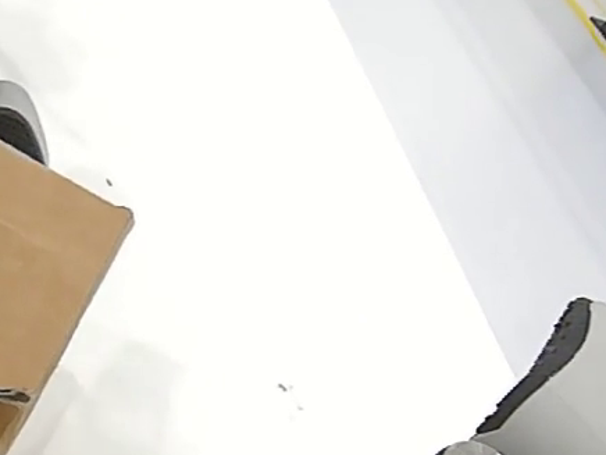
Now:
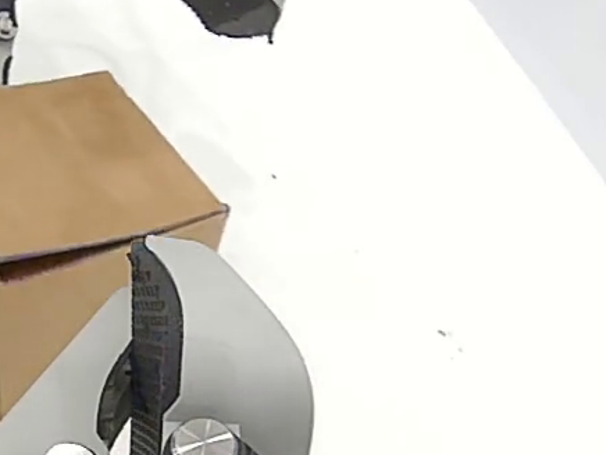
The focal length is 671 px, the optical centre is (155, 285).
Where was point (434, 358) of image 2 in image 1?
[277, 411]
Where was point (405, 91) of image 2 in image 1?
[250, 76]
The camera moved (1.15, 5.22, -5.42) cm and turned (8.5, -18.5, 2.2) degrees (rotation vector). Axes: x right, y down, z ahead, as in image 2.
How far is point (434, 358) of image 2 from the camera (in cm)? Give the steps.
Same point in image 1: (277, 411)
Lens distortion: too large to triangulate
Depth by eye ≈ 27.8 cm
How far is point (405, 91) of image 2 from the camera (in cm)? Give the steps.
Same point in image 1: (250, 76)
Lens distortion: too large to triangulate
Depth by eye ≈ 39.6 cm
